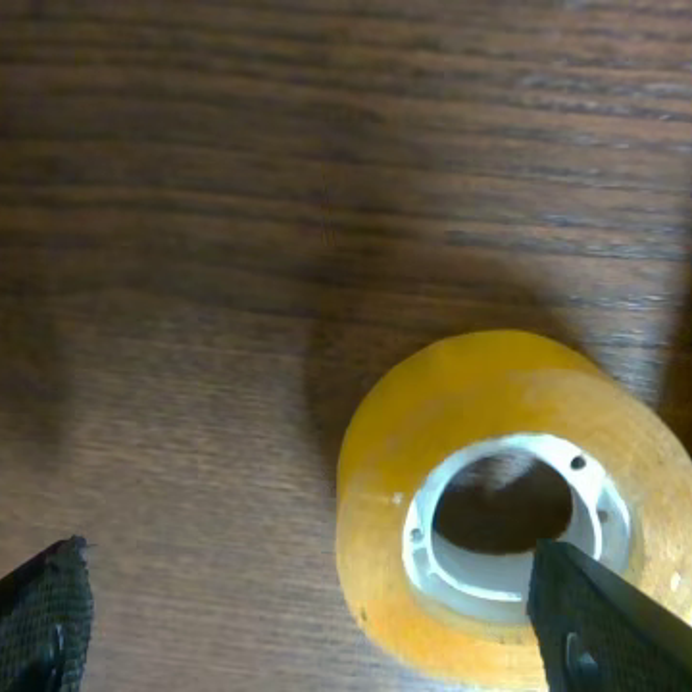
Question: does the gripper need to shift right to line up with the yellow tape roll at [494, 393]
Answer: yes

